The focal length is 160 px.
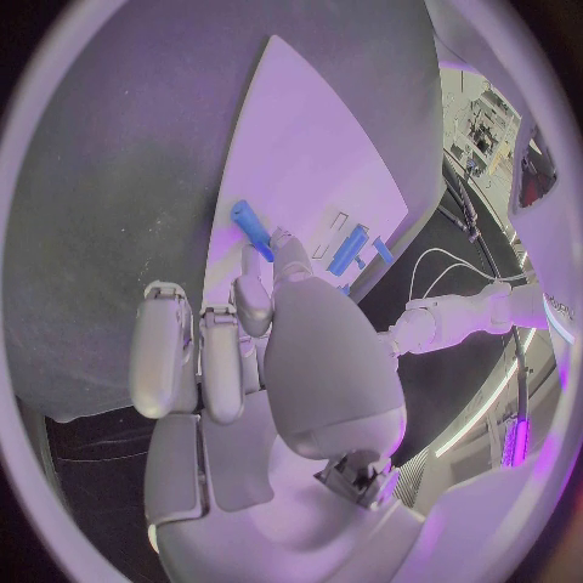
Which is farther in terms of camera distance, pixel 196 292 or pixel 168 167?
pixel 196 292

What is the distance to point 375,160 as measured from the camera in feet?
0.465

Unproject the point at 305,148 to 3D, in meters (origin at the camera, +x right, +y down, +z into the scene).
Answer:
(0.014, -0.081, 0.100)

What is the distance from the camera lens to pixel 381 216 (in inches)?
9.38

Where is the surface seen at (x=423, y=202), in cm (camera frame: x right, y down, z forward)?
(37.7, -19.4, 33.0)

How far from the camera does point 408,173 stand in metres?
0.192

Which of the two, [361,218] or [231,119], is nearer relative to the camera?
[231,119]

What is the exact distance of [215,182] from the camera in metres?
0.092

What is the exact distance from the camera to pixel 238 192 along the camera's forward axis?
3.92 inches

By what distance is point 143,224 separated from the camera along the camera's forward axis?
7.7 cm

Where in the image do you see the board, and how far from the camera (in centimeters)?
(304, 146), 9.9 centimeters

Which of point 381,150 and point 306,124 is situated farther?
point 381,150

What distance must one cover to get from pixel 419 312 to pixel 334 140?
0.374m

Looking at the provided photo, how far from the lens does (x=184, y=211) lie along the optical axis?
9.1cm

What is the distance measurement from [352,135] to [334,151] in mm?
22

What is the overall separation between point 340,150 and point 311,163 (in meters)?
0.031

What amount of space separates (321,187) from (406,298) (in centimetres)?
78.3

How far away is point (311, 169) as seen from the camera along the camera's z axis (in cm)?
11.6
